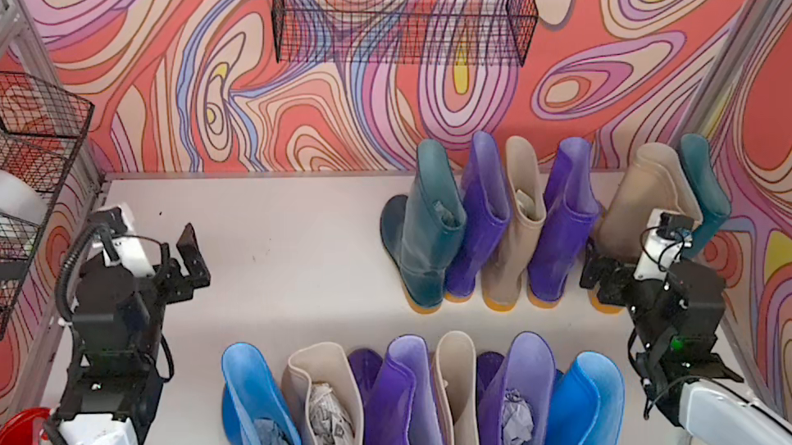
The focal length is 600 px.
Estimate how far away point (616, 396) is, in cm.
64.8
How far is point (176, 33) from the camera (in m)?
1.029
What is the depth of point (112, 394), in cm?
57.9
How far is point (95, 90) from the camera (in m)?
1.095
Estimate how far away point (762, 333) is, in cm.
99.4
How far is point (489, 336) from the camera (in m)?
0.688
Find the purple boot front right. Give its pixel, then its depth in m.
(514, 389), 0.754 m
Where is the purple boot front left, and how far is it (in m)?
(399, 397), 0.690 m
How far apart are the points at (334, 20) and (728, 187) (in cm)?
76.0
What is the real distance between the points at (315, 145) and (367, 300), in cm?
34.9
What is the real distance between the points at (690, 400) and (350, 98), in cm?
75.9
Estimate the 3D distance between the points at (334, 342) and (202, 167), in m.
0.691
